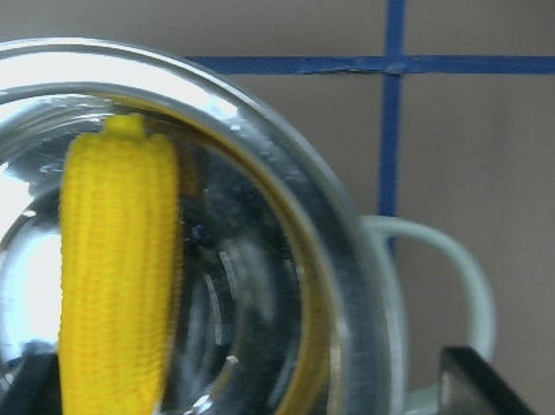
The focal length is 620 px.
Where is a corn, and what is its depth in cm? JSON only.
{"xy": [121, 178], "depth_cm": 25.8}
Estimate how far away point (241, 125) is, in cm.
22.1
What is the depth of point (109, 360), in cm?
26.0
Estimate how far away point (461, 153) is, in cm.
33.7
